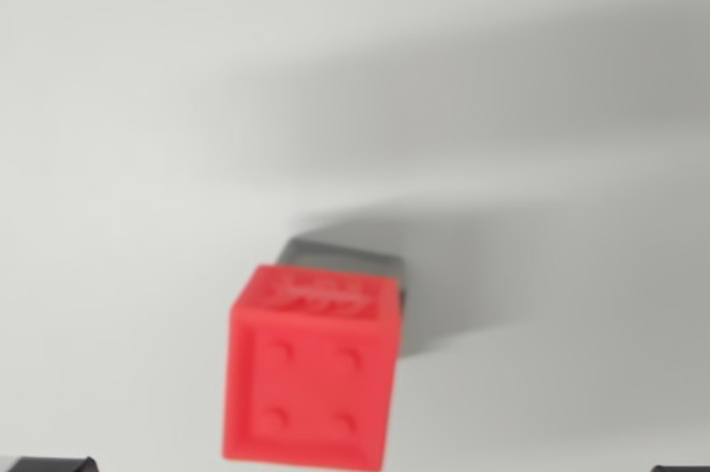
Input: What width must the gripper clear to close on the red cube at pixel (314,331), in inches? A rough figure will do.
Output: 2 in
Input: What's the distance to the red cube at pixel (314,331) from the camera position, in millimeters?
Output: 220 mm
